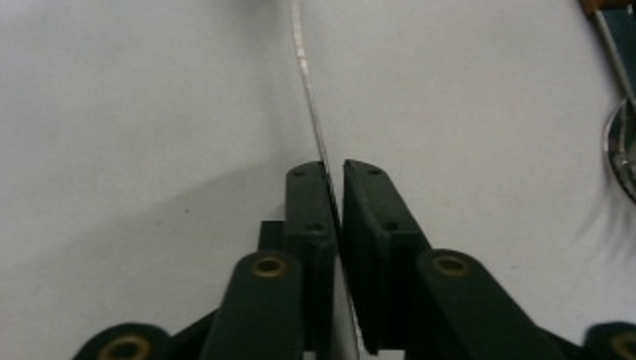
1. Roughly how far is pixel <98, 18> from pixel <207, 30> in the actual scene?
2.9 cm
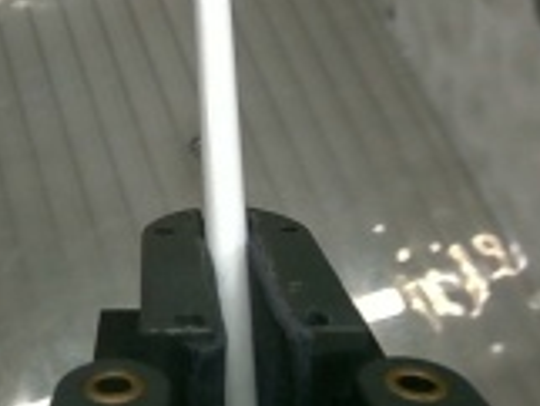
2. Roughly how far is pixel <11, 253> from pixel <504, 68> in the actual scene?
13.6 cm
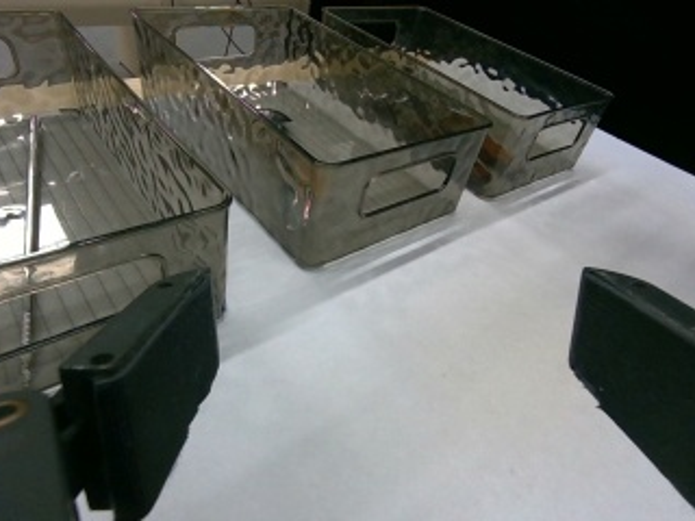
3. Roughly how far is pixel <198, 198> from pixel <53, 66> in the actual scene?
22.5 cm
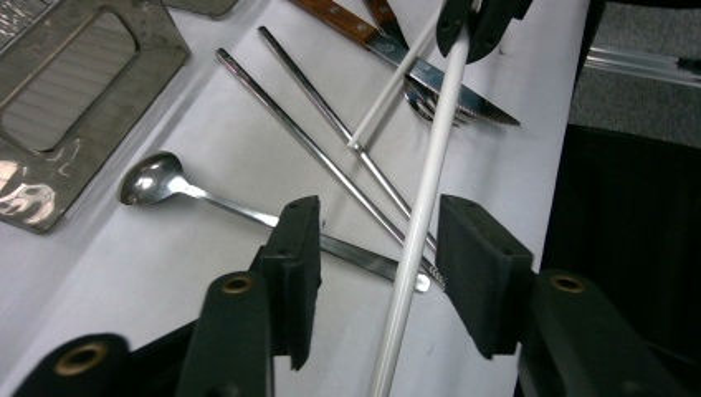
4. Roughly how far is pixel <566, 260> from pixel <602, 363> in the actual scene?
21.2 cm
